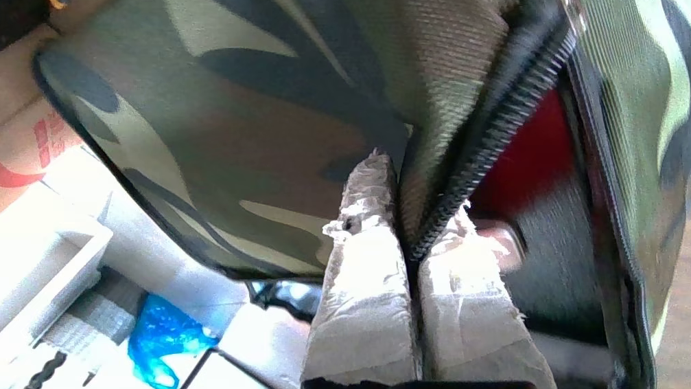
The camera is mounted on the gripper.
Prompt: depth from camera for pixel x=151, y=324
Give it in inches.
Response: 62.2 in.

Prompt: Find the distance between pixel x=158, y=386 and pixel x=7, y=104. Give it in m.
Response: 1.342 m.

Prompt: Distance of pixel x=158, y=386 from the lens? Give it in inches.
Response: 61.9 in.

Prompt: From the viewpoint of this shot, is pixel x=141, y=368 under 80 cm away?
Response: No.

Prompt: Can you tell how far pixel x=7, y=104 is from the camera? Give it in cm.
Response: 51.7 cm.

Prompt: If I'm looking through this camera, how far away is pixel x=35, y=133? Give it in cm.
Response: 60.0 cm.

